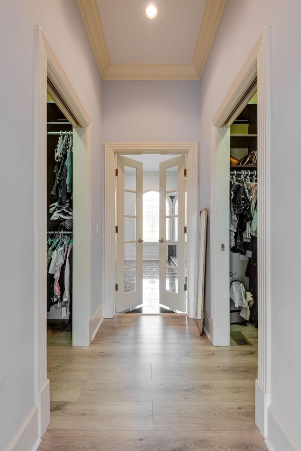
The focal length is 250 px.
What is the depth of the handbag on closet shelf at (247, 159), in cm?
300.4
